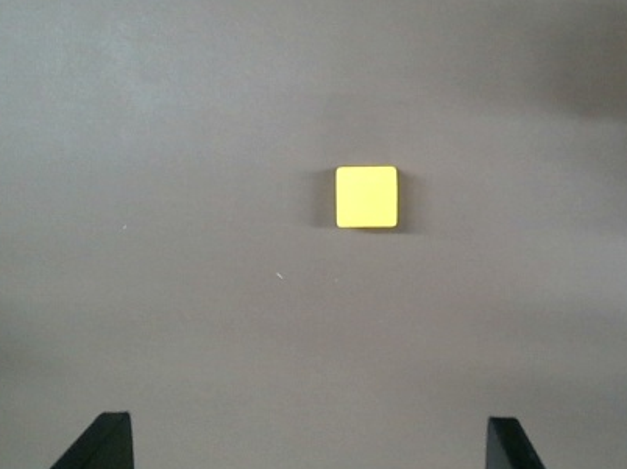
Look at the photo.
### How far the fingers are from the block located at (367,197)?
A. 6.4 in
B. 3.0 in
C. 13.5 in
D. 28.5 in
C.

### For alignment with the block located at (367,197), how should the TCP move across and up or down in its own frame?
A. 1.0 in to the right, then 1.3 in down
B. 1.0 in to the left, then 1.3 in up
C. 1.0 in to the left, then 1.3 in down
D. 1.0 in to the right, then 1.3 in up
D.

